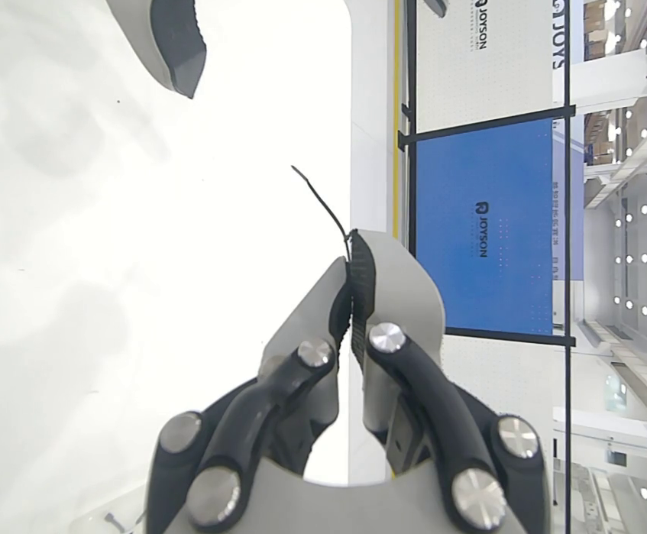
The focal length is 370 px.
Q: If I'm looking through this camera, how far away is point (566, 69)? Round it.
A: 7 feet
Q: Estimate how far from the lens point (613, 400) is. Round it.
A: 17 feet
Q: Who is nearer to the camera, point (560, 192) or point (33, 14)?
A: point (33, 14)
